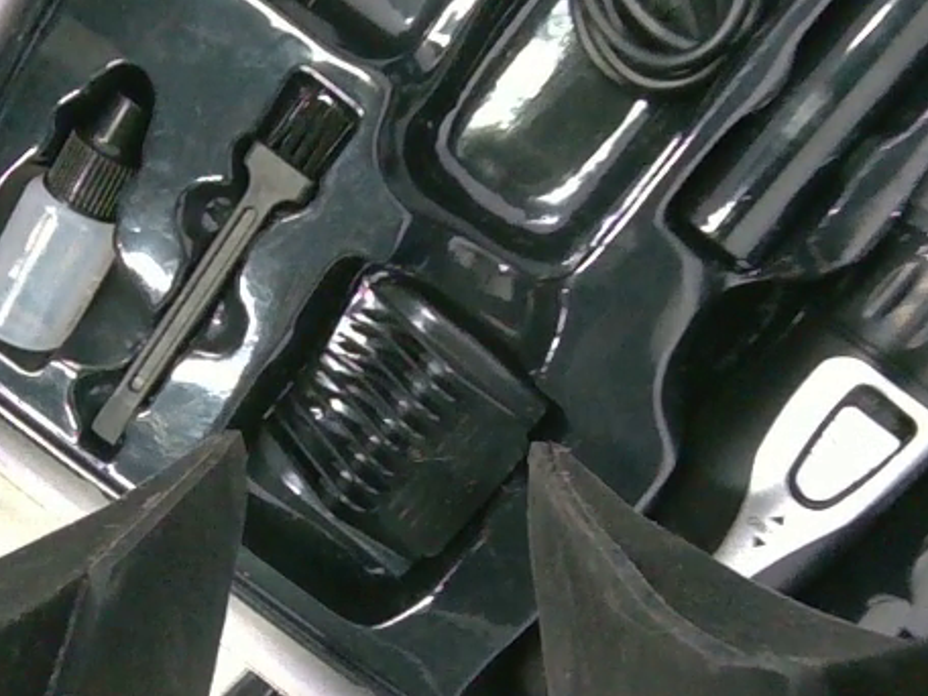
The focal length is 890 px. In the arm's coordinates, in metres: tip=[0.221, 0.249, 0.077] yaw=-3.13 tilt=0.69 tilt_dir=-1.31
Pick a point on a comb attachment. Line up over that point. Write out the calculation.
Comb attachment: at (399, 412)
Spot straight below the gripper: (403, 427)
Offset right in the picture ~ 0.000 m
Offset up in the picture ~ 0.003 m
Picture right, in the arm's axes = (cos(yaw), sin(yaw)) = (cos(-3.13), sin(-3.13)) = (-1.000, -0.012)
Picture up, in the arm's axes = (-sin(yaw), cos(yaw)) = (0.012, -1.000)
Move = offset right * picture right + offset up * picture up = 0.000 * (-1.000, -0.012) + 0.003 * (0.012, -1.000) = (0.000, -0.003) m
Goal = tip + move = (0.221, 0.249) + (0.000, -0.003) = (0.221, 0.246) m
Length of the move = sqrt(0.000**2 + (-0.003)**2) = 0.003 m
Already lined up (within 0.02 m)? 0.003 < 0.02, so yes
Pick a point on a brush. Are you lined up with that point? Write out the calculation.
Brush: at (208, 269)
Spot straight below the gripper: (403, 427)
Offset right in the picture ~ -0.036 m
Offset up in the picture ~ 0.029 m
Picture right, in the arm's axes = (cos(yaw), sin(yaw)) = (cos(-3.13), sin(-3.13)) = (-1.000, -0.012)
Picture up, in the arm's axes = (-sin(yaw), cos(yaw)) = (0.012, -1.000)
Move = offset right * picture right + offset up * picture up = -0.036 * (-1.000, -0.012) + 0.029 * (0.012, -1.000) = (0.036, -0.029) m
Goal = tip + move = (0.221, 0.249) + (0.036, -0.029) = (0.257, 0.220) m
Length of the move = sqrt(0.036**2 + (-0.029)**2) = 0.046 m
Lined up (within 0.02 m)? 0.046 >= 0.02, so no
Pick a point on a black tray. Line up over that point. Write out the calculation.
Black tray: at (208, 25)
Spot straight below the gripper: (403, 427)
Offset right in the picture ~ -0.033 m
Offset up in the picture ~ 0.072 m
Picture right, in the arm's axes = (cos(yaw), sin(yaw)) = (cos(-3.13), sin(-3.13)) = (-1.000, -0.012)
Picture up, in the arm's axes = (-sin(yaw), cos(yaw)) = (0.012, -1.000)
Move = offset right * picture right + offset up * picture up = -0.033 * (-1.000, -0.012) + 0.072 * (0.012, -1.000) = (0.034, -0.072) m
Goal = tip + move = (0.221, 0.249) + (0.034, -0.072) = (0.255, 0.177) m
Length of the move = sqrt(0.034**2 + (-0.072)**2) = 0.080 m
Already lined up (within 0.02 m)? 0.080 >= 0.02, so no
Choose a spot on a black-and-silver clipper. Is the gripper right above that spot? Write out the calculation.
Black-and-silver clipper: at (920, 351)
Spot straight below the gripper: (403, 427)
Offset right in the picture ~ 0.088 m
Offset up in the picture ~ 0.019 m
Picture right, in the arm's axes = (cos(yaw), sin(yaw)) = (cos(-3.13), sin(-3.13)) = (-1.000, -0.012)
Picture up, in the arm's axes = (-sin(yaw), cos(yaw)) = (0.012, -1.000)
Move = offset right * picture right + offset up * picture up = 0.088 * (-1.000, -0.012) + 0.019 * (0.012, -1.000) = (-0.088, -0.020) m
Goal = tip + move = (0.221, 0.249) + (-0.088, -0.020) = (0.133, 0.229) m
Length of the move = sqrt((-0.088)**2 + (-0.020)**2) = 0.090 m
Lined up (within 0.02 m)? 0.090 >= 0.02, so no
